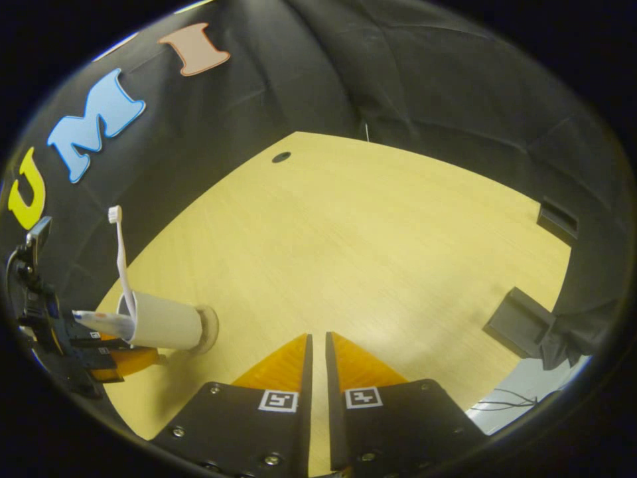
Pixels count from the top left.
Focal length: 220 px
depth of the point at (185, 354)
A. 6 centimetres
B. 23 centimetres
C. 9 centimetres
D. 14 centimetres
B
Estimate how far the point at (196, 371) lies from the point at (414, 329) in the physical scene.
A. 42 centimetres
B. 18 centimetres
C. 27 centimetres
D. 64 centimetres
C
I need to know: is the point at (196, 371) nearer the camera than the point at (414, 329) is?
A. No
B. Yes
A
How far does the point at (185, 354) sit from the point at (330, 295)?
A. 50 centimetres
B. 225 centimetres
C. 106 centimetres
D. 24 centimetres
D
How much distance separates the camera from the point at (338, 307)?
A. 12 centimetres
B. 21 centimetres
B
